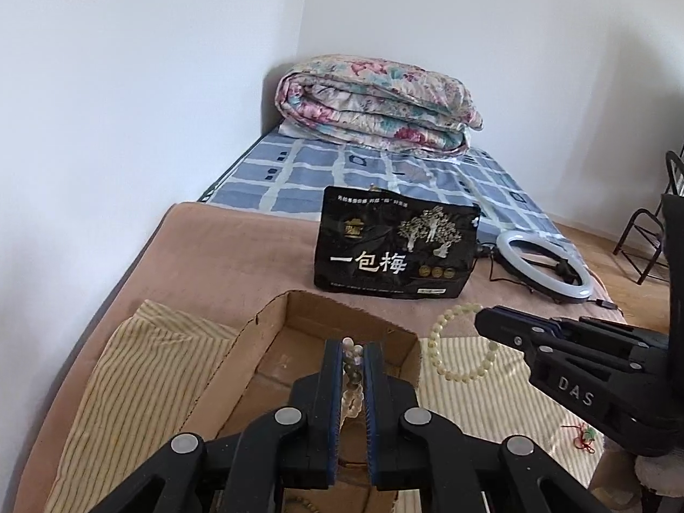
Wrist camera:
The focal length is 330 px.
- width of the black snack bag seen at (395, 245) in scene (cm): 15.4
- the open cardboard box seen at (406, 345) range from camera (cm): 36.8
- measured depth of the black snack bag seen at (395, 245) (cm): 47.5
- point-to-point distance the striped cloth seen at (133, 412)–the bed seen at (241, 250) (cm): 31.7
